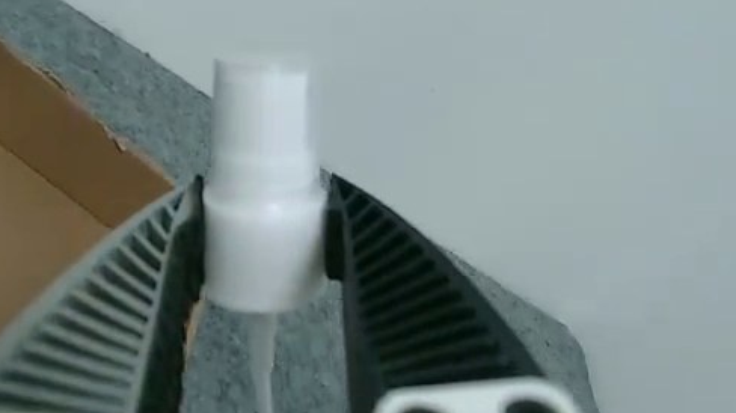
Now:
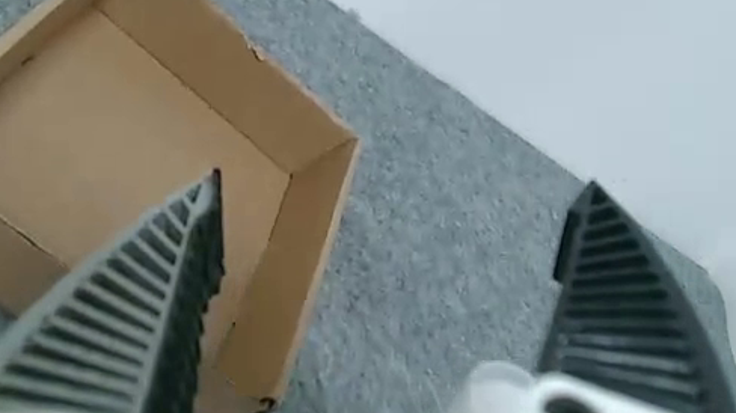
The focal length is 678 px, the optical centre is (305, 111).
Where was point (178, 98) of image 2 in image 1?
[38, 193]
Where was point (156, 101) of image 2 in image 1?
[13, 197]
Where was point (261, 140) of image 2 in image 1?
hidden
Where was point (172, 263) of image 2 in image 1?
on the gripper
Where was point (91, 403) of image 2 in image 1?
on the gripper
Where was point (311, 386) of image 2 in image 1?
out of view
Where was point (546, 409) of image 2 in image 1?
on the gripper
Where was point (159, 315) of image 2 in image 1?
on the gripper
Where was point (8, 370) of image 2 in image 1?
on the gripper
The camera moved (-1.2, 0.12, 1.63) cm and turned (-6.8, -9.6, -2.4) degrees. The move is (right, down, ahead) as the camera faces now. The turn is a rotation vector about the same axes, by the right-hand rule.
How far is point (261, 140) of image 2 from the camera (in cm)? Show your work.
Same point in image 1: hidden, so can't triangulate
Estimated depth ≈ 39.5 cm
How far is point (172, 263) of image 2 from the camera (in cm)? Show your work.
Same point in image 1: it moves with the camera, so can't triangulate
Estimated depth ≈ 9.9 cm
